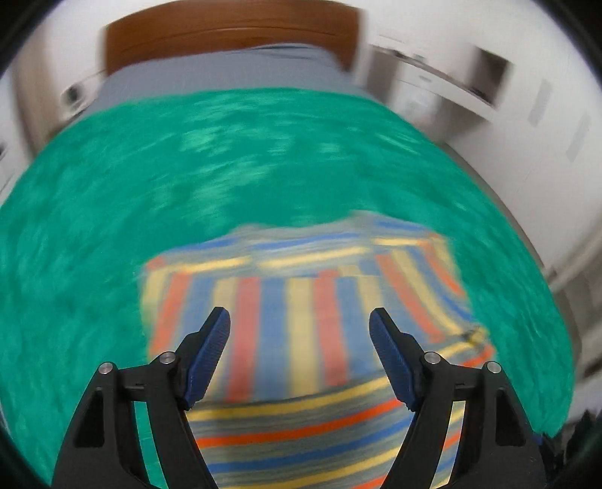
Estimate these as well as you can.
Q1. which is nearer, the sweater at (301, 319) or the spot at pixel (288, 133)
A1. The sweater at (301, 319).

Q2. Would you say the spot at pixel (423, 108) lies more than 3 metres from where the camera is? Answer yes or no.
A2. No.

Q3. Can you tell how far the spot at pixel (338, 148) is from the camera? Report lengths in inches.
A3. 17.9 inches.

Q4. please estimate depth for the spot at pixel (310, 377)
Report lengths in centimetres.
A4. 18.9 centimetres.

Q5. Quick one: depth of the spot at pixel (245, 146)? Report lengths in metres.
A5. 0.419 metres.

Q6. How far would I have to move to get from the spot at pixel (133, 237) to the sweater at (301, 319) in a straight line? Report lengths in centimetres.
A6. 24.0 centimetres.

